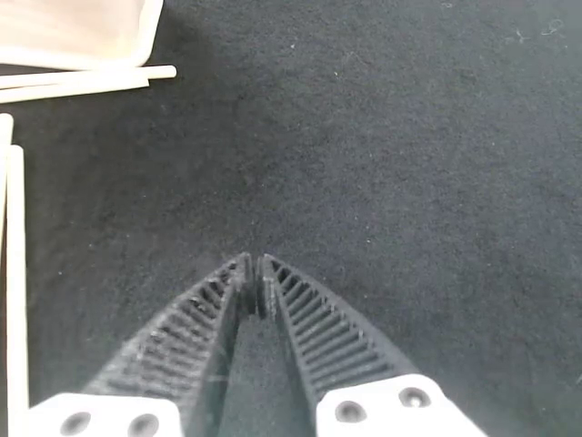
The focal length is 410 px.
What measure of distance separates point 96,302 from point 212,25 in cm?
15.9

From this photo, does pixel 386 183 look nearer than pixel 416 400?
No

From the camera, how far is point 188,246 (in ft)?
0.576

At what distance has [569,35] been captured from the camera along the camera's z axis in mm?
258

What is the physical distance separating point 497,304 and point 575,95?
142 mm

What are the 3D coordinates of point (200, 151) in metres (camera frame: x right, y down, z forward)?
(-0.041, -0.029, 0.196)

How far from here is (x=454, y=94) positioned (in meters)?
0.228

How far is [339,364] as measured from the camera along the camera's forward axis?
0.091 meters

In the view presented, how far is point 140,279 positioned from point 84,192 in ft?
0.157

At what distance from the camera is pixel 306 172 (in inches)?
7.77

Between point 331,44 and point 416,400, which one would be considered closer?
point 416,400

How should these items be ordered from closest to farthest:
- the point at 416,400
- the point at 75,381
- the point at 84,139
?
the point at 416,400
the point at 75,381
the point at 84,139

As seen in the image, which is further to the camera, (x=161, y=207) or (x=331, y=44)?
(x=331, y=44)

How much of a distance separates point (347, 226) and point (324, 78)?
8.7 cm

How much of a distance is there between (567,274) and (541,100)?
102 mm

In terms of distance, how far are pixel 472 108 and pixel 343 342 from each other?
0.581 ft

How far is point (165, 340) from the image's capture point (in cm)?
9.8

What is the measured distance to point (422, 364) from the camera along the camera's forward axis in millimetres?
165

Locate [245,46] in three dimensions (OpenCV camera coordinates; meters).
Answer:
(-0.022, -0.091, 0.228)

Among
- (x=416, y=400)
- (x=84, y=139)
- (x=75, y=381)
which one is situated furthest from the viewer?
(x=84, y=139)

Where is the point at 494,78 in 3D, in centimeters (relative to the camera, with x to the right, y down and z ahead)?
(11.9, -7.6, 23.6)

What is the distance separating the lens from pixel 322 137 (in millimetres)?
207

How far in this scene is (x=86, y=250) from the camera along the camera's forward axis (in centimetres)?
17.0
